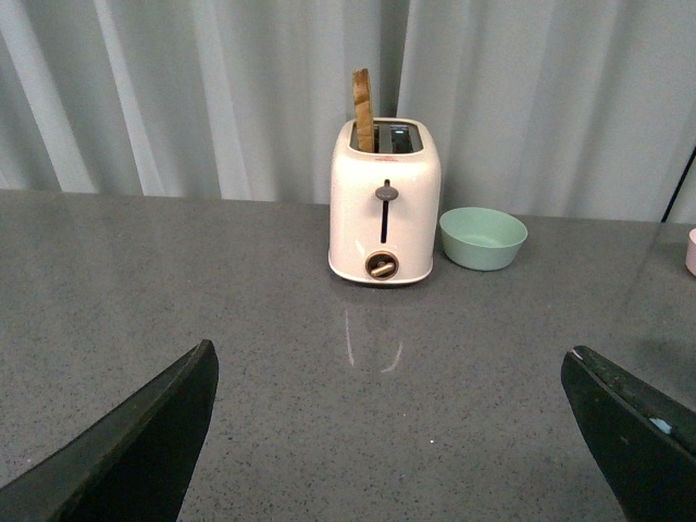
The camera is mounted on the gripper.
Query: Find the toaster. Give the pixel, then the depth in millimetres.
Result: (384, 201), 472 millimeters
